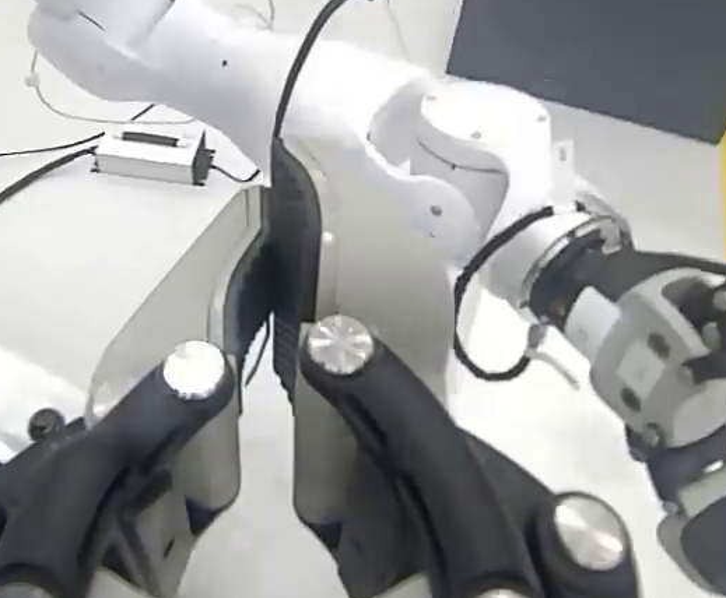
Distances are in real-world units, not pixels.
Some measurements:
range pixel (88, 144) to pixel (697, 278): 156.1 cm
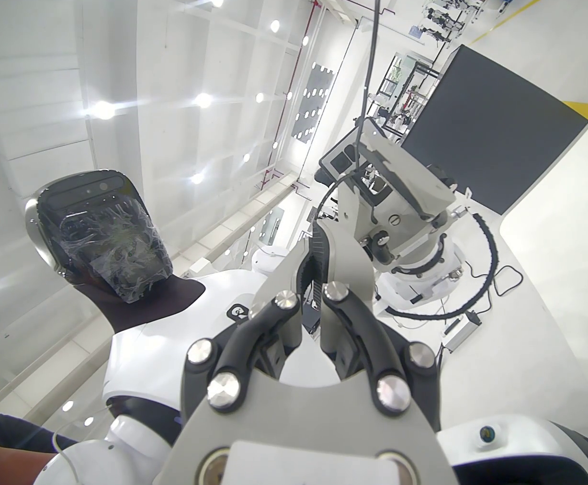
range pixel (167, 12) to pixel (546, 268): 406.3 cm
